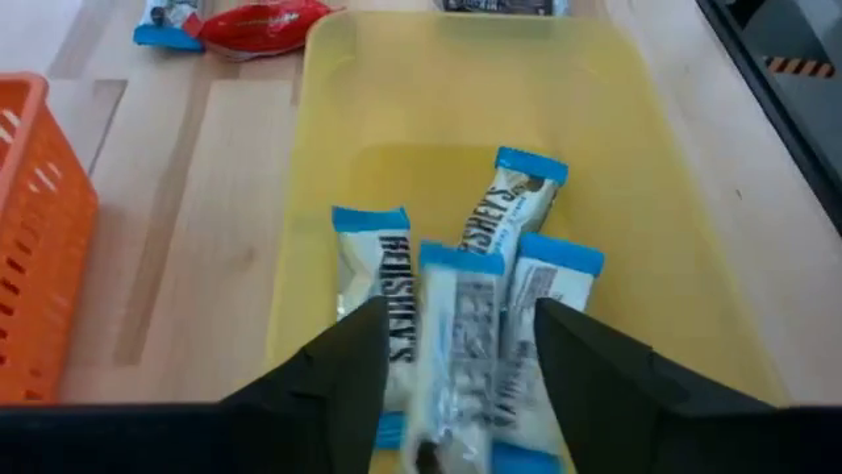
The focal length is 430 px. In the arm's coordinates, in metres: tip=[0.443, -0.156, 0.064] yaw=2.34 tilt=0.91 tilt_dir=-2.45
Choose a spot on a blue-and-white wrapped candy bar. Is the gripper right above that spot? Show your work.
Blue-and-white wrapped candy bar: pixel (453, 349)
Spot straight below the gripper: (441, 369)
Error right in the image: about 0.004 m
Error up in the image: about 0.007 m
Image right, in the arm's axes = (cos(yaw), sin(yaw)) = (cos(2.34), sin(2.34)) = (-0.696, 0.718)
Image up, in the arm's axes = (-sin(yaw), cos(yaw)) = (-0.718, -0.696)
Move = error right * image right + error up * image up = 0.004 * (-0.696, 0.718) + 0.007 * (-0.718, -0.696) = (-0.008, -0.002) m
Target = tip + move = (0.443, -0.156) + (-0.008, -0.002) = (0.435, -0.158) m
Distance to move = sqrt((-0.008)^2 + (-0.002)^2) = 0.008 m
Lined up (within 0.02 m)? 0.008 < 0.02, so yes
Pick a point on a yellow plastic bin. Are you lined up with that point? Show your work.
Yellow plastic bin: pixel (671, 210)
Spot straight below the gripper: (441, 369)
Error right in the image: about 0.074 m
Error up in the image: about 0.042 m
Image right, in the arm's axes = (cos(yaw), sin(yaw)) = (cos(2.34), sin(2.34)) = (-0.696, 0.718)
Image up, in the arm's axes = (-sin(yaw), cos(yaw)) = (-0.718, -0.696)
Move = error right * image right + error up * image up = 0.074 * (-0.696, 0.718) + 0.042 * (-0.718, -0.696) = (-0.082, 0.024) m
Target = tip + move = (0.443, -0.156) + (-0.082, 0.024) = (0.361, -0.132) m
Distance to move = sqrt((-0.082)^2 + 0.024^2) = 0.085 m
Lined up (within 0.02 m)? 0.085 >= 0.02, so no
